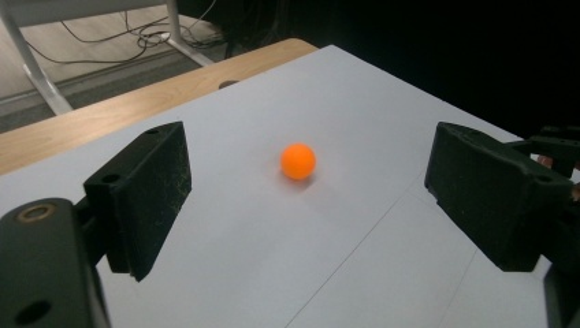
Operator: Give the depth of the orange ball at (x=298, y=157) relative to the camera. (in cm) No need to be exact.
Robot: 32 cm.
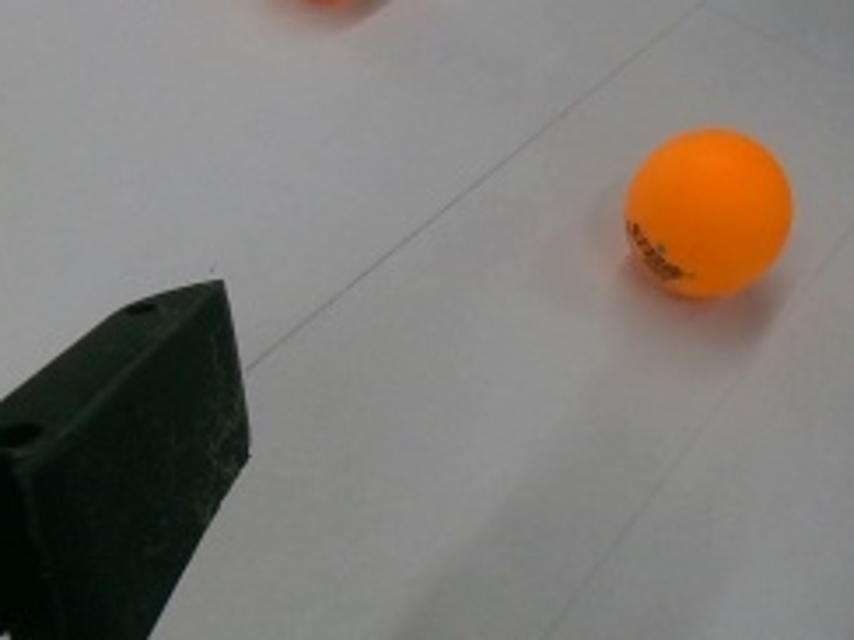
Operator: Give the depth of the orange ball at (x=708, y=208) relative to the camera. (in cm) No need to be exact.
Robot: 17 cm.
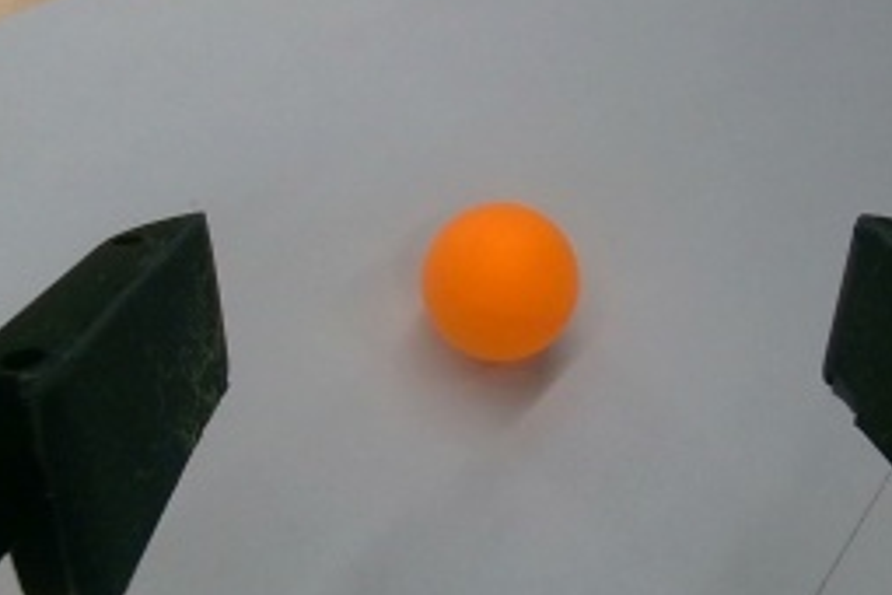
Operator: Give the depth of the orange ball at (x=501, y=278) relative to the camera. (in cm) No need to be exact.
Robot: 18 cm.
